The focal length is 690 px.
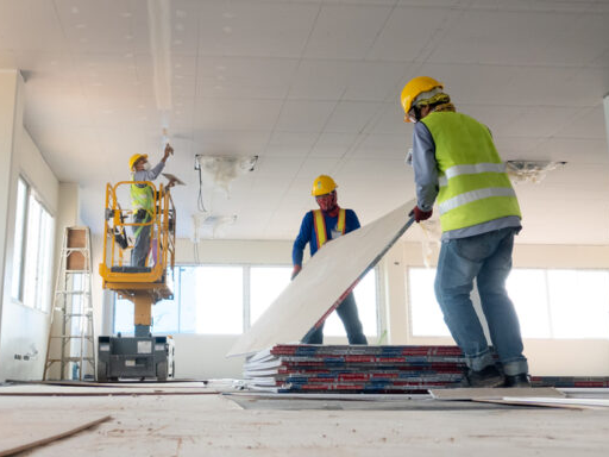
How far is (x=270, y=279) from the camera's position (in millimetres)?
15705

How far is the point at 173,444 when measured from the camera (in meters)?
1.27

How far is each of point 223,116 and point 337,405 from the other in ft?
19.8

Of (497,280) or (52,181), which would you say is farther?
(52,181)

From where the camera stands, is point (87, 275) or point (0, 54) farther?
point (87, 275)

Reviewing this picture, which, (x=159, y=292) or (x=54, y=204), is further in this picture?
(x=54, y=204)

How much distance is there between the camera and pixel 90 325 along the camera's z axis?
10.3 m

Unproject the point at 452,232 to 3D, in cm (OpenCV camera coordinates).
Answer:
(72, 2, 336)

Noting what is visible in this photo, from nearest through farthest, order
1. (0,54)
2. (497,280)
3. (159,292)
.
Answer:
(497,280), (0,54), (159,292)

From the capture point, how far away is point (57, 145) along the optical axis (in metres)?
9.28

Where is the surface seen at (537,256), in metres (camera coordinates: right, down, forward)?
(5.54, 0.67, 16.50)

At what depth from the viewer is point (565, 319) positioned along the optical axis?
1634 centimetres

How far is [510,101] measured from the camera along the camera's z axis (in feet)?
25.4

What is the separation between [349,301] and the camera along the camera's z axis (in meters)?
4.92

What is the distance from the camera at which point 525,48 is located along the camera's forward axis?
254 inches

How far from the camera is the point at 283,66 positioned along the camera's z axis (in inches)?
266

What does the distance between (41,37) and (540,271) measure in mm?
13402

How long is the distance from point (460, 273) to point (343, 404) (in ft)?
3.66

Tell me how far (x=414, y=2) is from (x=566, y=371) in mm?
12523

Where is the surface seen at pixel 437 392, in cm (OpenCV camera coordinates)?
(53, 65, 276)

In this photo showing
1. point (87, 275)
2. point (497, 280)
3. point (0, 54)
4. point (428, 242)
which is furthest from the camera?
point (428, 242)

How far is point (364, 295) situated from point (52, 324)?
7.75 meters

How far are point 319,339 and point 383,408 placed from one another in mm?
2506
